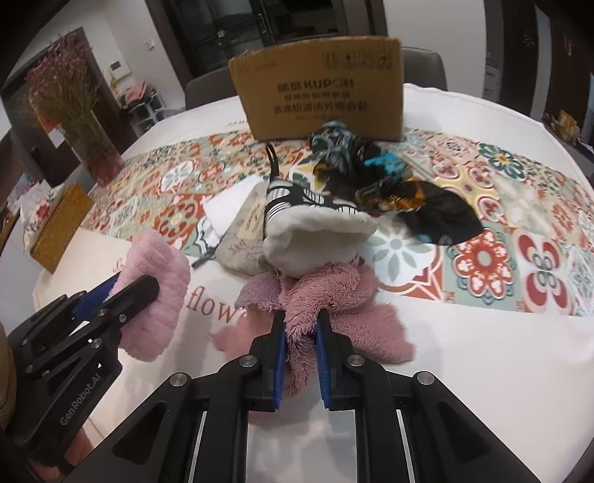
Give the depth of the surface at (183, 96) relative to the camera. (Unit: cm) A rough figure will do. Answer in JSON.
Answer:
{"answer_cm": 151}
what's the gap in depth from the surface at (273, 346) to the surface at (449, 276)
(Unit: cm) A rough figure will do. Answer in JSON.
Answer:
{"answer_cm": 8}
camera to the surface at (144, 131) distance pls
(Unit: cm) A rough figure will do. Answer in JSON.
Answer:
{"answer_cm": 165}
Can you tell how far the surface at (215, 81) is from the camera, in cm? A rough figure will do. Answer in JSON.
Answer:
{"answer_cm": 67}
What depth does the camera see the surface at (441, 345) at, in cm? A rough figure will do. Answer in JSON.
Answer:
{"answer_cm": 13}
I'd like to know the distance between the surface at (183, 96) and the surface at (273, 346). (Unit: cm) A rough figure will do. Answer in JSON.
Answer:
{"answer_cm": 215}
camera to the surface at (396, 172) distance pls
(Unit: cm) A rough figure will do. Answer in JSON.
Answer:
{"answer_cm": 18}
Length of the straight line joining the surface at (441, 345) and the surface at (144, 131), in cm? A rough figure will do. Answer in JSON.
Answer:
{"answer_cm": 245}
